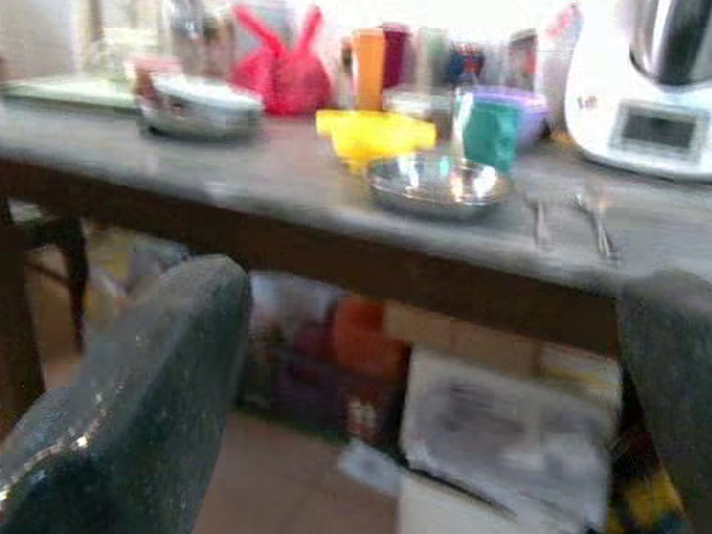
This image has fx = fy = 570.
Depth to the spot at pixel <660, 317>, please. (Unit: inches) 3 inches
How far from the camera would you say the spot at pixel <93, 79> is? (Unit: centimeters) 101 centimeters
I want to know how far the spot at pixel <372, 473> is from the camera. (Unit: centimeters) 119 centimeters
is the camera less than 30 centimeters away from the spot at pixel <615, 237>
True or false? False
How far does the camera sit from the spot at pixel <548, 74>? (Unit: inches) 39 inches
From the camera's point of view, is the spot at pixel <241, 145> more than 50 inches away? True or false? False
